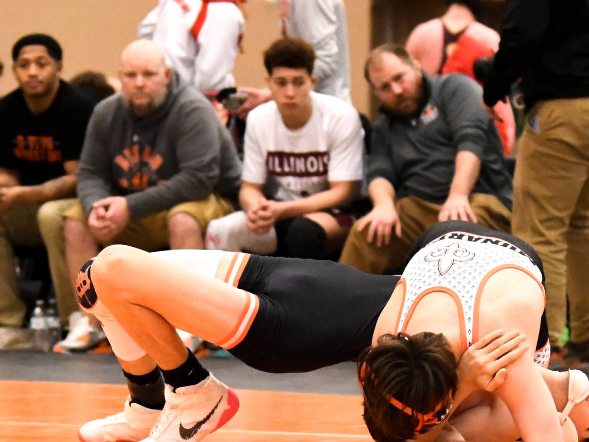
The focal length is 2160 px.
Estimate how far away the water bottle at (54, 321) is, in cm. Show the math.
Edge pixels: (50, 298), (54, 345)
Real span: about 26.5 cm
Span in pixels = sqrt((54 - 50)^2 + (345 - 298)^2) = 47 px
Depth = focal length * real span / span in pixels = 2160 * 26.5 / 47 = 1217.9 cm
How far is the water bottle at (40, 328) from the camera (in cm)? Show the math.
Edge pixels: (37, 299), (44, 351)
Real span: about 28.7 cm
Span in pixels = sqrt((44 - 37)^2 + (351 - 299)^2) = 52 px
Depth = focal length * real span / span in pixels = 2160 * 28.7 / 52 = 1192.2 cm
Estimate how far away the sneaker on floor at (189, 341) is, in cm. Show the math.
Edge pixels: (176, 330), (206, 354)
Real span: about 18.7 cm
Span in pixels = sqrt((206 - 176)^2 + (354 - 330)^2) = 38 px
Depth = focal length * real span / span in pixels = 2160 * 18.7 / 38 = 1062.9 cm
